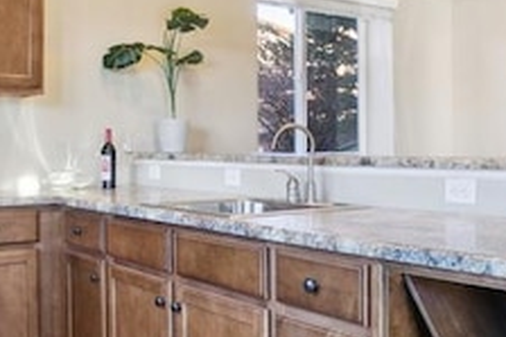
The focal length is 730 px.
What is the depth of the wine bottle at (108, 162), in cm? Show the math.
Endpoints: (108, 128), (108, 189)
Physical size ≈ 30.8 cm
Apparent size = 189 - 128 = 61 px
Distance = focal length * physical size / apparent size = 730 * 30.8 / 61 = 368.6 cm
